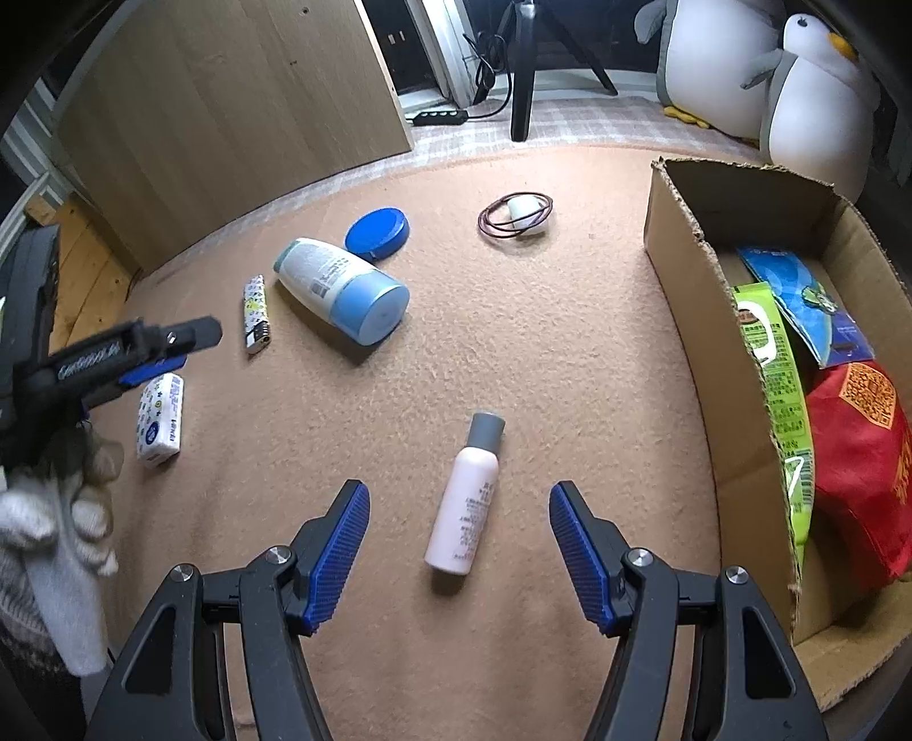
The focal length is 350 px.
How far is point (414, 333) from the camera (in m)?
0.203
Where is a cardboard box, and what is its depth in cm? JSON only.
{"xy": [678, 273], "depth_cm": 14.2}
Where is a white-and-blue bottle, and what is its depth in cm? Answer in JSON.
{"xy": [342, 287], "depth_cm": 19.5}
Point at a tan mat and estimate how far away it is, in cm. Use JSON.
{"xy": [513, 352], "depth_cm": 18.2}
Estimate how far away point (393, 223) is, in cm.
23.3
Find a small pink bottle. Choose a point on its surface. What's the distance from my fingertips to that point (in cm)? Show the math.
Where the fingertips would meet: pixel (460, 492), depth ~ 12.9 cm
Small pink bottle: pixel (465, 495), depth ~ 14.2 cm
Ahead = object depth - fingertip depth = 14.2 - 12.9 = 1.3 cm
Right of the fingertips ~ 0.2 cm
Down from the fingertips ~ 0.5 cm
Total distance = sqrt(ahead**2 + right**2 + down**2) = sqrt(1.3**2 + 0.2**2 + 0.5**2) = 1.4 cm
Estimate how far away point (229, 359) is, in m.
0.247
